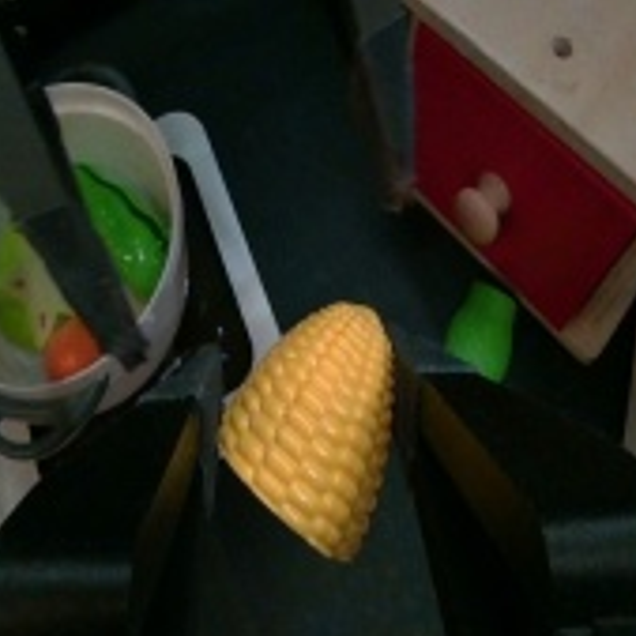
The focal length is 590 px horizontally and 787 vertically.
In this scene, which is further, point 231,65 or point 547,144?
point 231,65

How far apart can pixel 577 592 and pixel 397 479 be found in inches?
10.54

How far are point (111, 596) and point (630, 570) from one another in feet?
0.206

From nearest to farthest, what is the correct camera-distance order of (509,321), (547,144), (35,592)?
(35,592), (547,144), (509,321)

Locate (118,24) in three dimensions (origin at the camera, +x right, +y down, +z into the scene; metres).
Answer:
(-0.158, -0.175, 0.452)

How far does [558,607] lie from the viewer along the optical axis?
0.074 metres

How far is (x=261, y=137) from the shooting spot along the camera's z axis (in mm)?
407

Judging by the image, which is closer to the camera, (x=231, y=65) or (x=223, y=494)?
(x=223, y=494)

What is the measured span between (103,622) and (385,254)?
317 millimetres

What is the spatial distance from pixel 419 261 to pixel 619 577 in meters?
0.302

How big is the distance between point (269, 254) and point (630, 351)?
0.711 ft

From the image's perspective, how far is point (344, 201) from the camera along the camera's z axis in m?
0.388

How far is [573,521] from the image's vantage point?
76mm

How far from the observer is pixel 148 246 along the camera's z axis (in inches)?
12.18

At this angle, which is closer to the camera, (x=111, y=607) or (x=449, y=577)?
(x=111, y=607)

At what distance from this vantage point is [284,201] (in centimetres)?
38.9

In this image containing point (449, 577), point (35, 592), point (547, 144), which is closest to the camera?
point (35, 592)

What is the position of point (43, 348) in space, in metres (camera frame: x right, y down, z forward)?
(-0.141, 0.012, 0.293)

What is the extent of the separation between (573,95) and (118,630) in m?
0.258

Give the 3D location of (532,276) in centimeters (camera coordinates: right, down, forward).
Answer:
(11.9, -1.8, 34.0)

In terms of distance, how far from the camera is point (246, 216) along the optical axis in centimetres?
38.6

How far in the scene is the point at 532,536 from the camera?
78mm

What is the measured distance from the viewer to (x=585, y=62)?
0.269 metres
